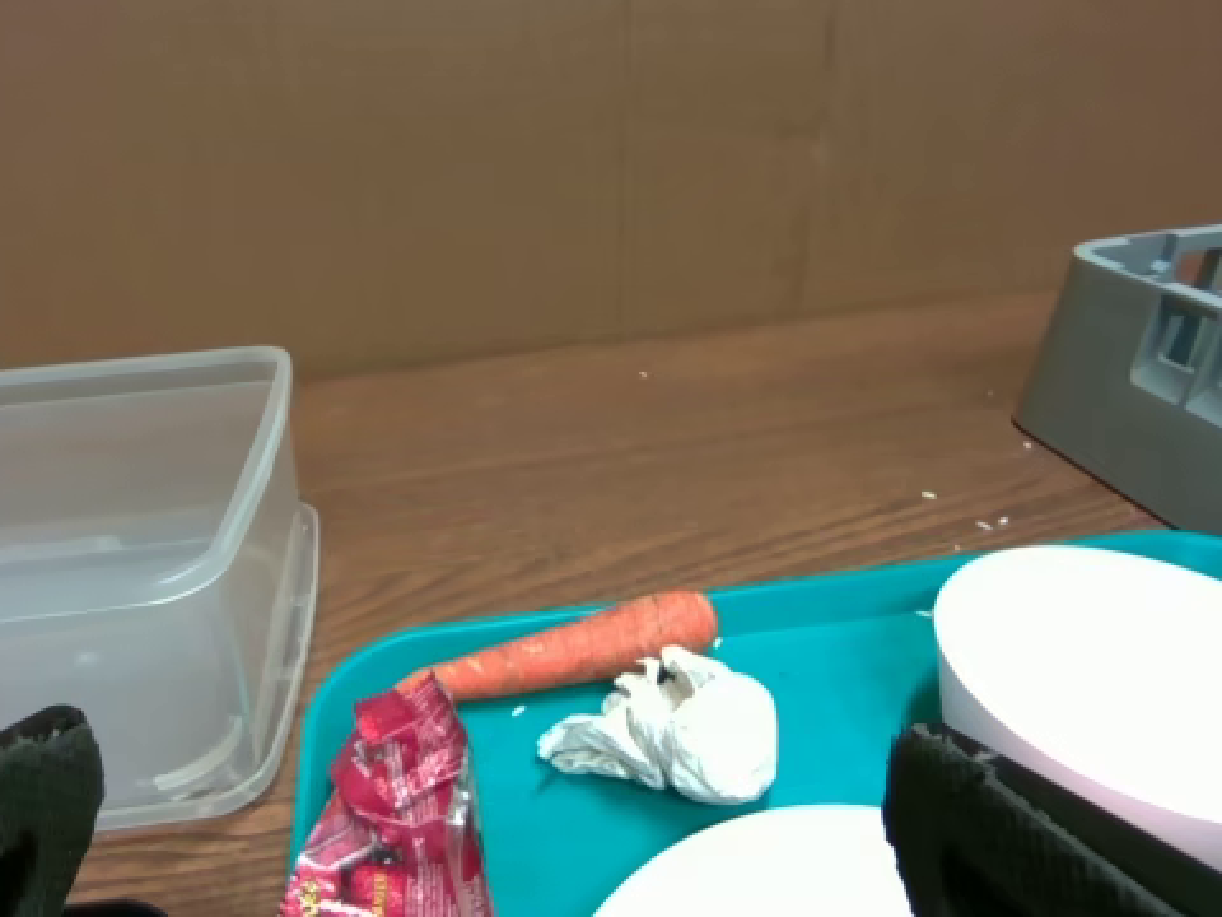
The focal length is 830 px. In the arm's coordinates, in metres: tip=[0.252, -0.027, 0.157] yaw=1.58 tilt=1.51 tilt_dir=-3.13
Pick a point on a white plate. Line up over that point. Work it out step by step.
White plate: pixel (795, 862)
Where the gripper would land: below the picture
Error right in the picture ≈ 0.081 m
Error up in the picture ≈ 0.087 m
Picture right, in the arm's axes = (cos(yaw), sin(yaw)) = (cos(1.58), sin(1.58)) = (-0.009, 1.000)
Picture up, in the arm's axes = (-sin(yaw), cos(yaw)) = (-1.000, -0.009)
Move = error right × picture right + error up × picture up = 0.081 × (-0.009, 1.000) + 0.087 × (-1.000, -0.009) = (-0.088, 0.080) m
Target = tip + move = (0.252, -0.027) + (-0.088, 0.080) = (0.164, 0.053) m
Distance to move = √((-0.088)² + 0.080²) = 0.119 m
Lined up before the move (within 0.02 m)? 0.119 ≥ 0.02, so no
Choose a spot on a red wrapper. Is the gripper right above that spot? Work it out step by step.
Red wrapper: pixel (388, 864)
Where the gripper would land: below the picture
Error right in the picture ≈ -0.039 m
Error up in the picture ≈ 0.087 m
Picture right, in the arm's axes = (cos(yaw), sin(yaw)) = (cos(1.58), sin(1.58)) = (-0.009, 1.000)
Picture up, in the arm's axes = (-sin(yaw), cos(yaw)) = (-1.000, -0.009)
Move = error right × picture right + error up × picture up = -0.039 × (-0.009, 1.000) + 0.087 × (-1.000, -0.009) = (-0.087, -0.040) m
Target = tip + move = (0.252, -0.027) + (-0.087, -0.040) = (0.165, -0.067) m
Distance to move = √((-0.087)² + (-0.040)²) = 0.096 m
Lined up (within 0.02 m)? 0.096 ≥ 0.02, so no
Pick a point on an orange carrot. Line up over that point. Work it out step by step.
Orange carrot: pixel (591, 648)
Where the gripper would land: below the picture
Error right in the picture ≈ 0.030 m
Error up in the picture ≈ 0.174 m
Picture right, in the arm's axes = (cos(yaw), sin(yaw)) = (cos(1.58), sin(1.58)) = (-0.009, 1.000)
Picture up, in the arm's axes = (-sin(yaw), cos(yaw)) = (-1.000, -0.009)
Move = error right × picture right + error up × picture up = 0.030 × (-0.009, 1.000) + 0.174 × (-1.000, -0.009) = (-0.174, 0.028) m
Target = tip + move = (0.252, -0.027) + (-0.174, 0.028) = (0.078, 0.001) m
Distance to move = √((-0.174)² + 0.028²) = 0.176 m
Lined up before the move (within 0.02 m)? 0.176 ≥ 0.02, so no
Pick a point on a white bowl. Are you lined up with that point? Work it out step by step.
White bowl: pixel (1123, 671)
Where the gripper would land: below the picture
Error right in the picture ≈ 0.192 m
Error up in the picture ≈ 0.126 m
Picture right, in the arm's axes = (cos(yaw), sin(yaw)) = (cos(1.58), sin(1.58)) = (-0.009, 1.000)
Picture up, in the arm's axes = (-sin(yaw), cos(yaw)) = (-1.000, -0.009)
Move = error right × picture right + error up × picture up = 0.192 × (-0.009, 1.000) + 0.126 × (-1.000, -0.009) = (-0.128, 0.191) m
Target = tip + move = (0.252, -0.027) + (-0.128, 0.191) = (0.124, 0.164) m
Distance to move = √((-0.128)² + 0.191²) = 0.230 m
Lined up (within 0.02 m)? 0.230 ≥ 0.02, so no
